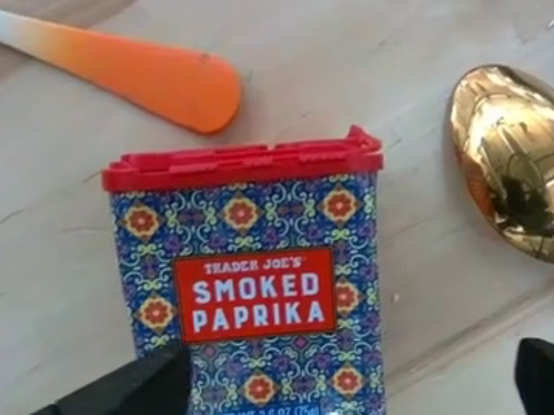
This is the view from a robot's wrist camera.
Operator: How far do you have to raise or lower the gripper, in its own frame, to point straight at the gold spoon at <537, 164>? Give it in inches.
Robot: 1.4 inches up
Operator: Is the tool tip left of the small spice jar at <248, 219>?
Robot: No
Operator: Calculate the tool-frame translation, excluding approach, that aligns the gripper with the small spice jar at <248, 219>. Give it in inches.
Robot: 0.9 inches to the left, 1.1 inches up
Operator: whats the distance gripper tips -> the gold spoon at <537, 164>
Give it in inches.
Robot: ~3.5 inches
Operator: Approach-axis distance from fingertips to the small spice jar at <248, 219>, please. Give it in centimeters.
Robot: ~1.3 centimeters
